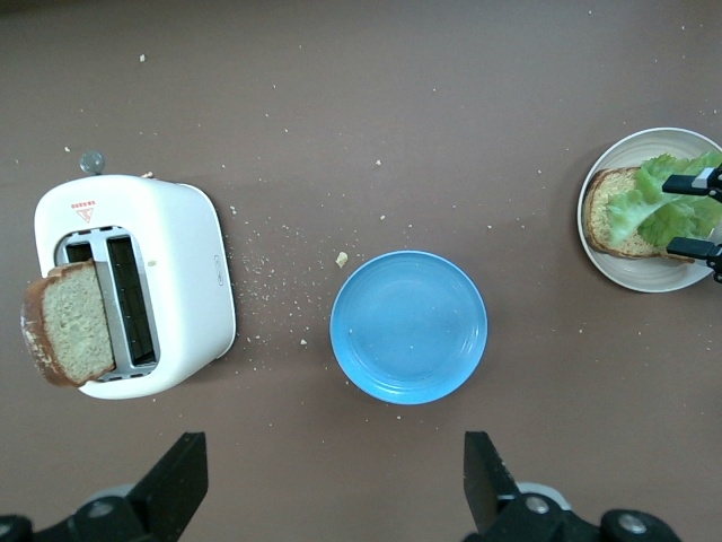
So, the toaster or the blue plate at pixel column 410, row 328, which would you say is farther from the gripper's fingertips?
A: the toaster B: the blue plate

B

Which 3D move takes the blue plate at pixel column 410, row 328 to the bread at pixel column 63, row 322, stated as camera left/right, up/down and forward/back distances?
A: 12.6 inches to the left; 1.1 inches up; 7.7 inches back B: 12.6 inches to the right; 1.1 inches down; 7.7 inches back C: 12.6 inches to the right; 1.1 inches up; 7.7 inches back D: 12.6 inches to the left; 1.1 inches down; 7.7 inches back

A

